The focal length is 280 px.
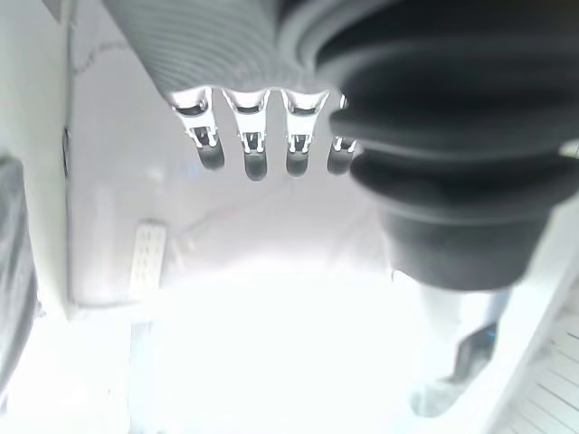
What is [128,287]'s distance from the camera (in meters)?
0.744

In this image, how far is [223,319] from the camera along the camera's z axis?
876 mm

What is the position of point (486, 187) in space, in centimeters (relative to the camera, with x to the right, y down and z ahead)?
(3.4, -0.8, 4.9)

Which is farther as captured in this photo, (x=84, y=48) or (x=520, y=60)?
(x=84, y=48)

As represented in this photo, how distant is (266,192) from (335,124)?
0.740 meters

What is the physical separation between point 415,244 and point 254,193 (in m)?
0.741

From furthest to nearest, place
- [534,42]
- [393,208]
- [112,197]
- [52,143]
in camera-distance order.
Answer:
[112,197] > [52,143] > [393,208] > [534,42]

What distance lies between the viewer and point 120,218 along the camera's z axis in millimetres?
681

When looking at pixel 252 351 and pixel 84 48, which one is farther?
pixel 252 351

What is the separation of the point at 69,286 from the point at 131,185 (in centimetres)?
28.7

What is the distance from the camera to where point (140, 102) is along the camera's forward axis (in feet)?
2.033

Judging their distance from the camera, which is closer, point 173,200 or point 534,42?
point 534,42

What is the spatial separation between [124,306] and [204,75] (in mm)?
841

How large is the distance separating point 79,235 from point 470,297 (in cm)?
79.6

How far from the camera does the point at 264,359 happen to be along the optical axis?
97.4cm

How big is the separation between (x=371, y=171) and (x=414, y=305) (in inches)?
1.52

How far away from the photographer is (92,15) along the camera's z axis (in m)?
0.541

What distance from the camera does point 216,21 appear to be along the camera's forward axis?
0.164 feet

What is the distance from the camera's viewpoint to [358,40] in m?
0.047

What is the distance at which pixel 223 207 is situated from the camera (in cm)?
76.5

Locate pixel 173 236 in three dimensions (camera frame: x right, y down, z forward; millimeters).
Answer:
(-314, 6, 743)

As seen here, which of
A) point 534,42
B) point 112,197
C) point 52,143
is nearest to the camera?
point 534,42

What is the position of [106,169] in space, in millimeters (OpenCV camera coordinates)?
(-417, -145, 636)
